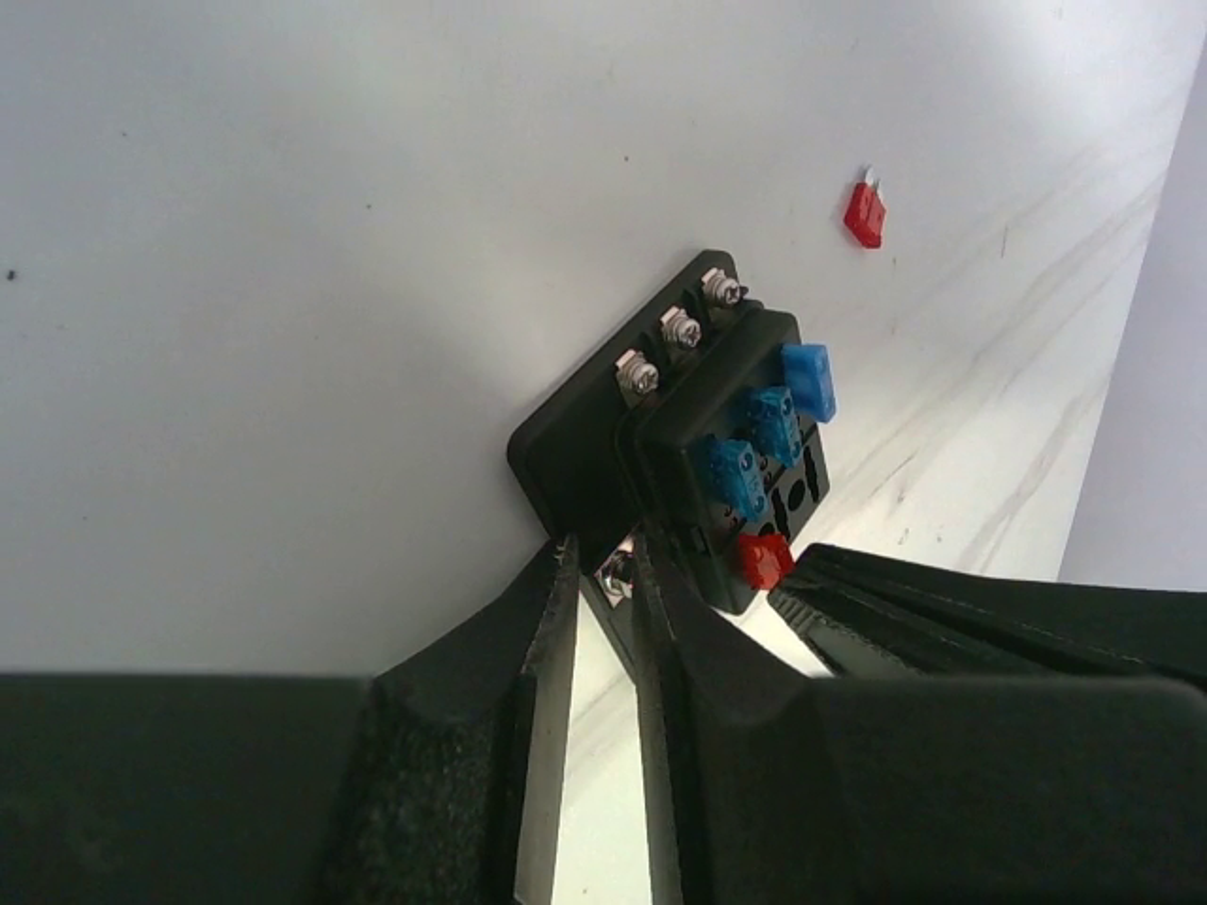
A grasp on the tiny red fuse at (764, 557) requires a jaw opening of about 1.1 cm.
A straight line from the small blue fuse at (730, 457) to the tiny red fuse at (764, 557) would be 2.8 cm long.
